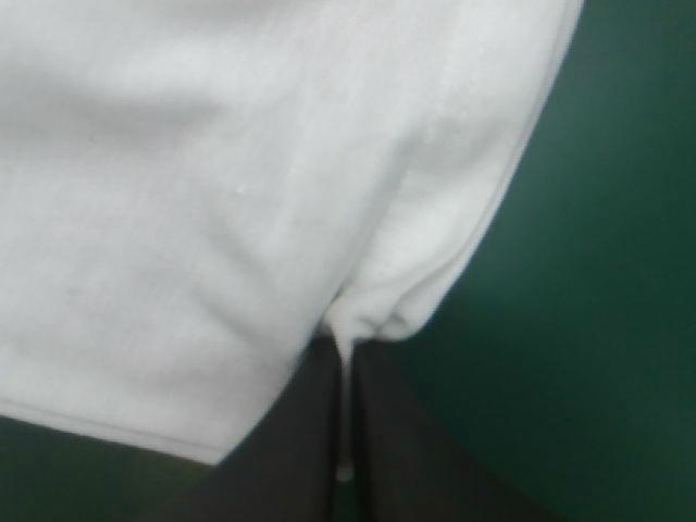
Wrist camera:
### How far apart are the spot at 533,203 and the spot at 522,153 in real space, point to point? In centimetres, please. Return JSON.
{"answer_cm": 1.0}

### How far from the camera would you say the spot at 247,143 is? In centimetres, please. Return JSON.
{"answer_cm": 10.2}

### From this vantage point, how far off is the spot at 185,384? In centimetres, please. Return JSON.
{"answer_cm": 11.1}

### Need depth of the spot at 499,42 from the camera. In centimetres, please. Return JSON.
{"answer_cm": 9.5}

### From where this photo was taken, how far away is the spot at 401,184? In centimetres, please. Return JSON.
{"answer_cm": 10.2}

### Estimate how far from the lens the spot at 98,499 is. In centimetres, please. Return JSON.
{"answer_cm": 11.6}

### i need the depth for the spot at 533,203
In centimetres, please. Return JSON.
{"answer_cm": 10.3}

